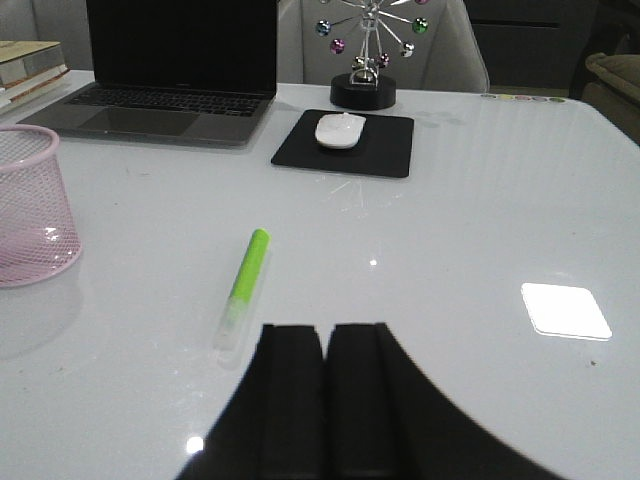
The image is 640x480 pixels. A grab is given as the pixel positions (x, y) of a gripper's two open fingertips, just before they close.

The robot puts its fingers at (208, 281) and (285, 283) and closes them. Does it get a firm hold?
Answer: Yes

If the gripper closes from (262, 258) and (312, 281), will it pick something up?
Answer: No

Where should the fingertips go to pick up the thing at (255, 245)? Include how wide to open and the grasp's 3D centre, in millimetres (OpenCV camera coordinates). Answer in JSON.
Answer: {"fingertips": [[230, 267], [274, 271]], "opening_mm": 37, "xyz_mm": [-53, 33, 402]}

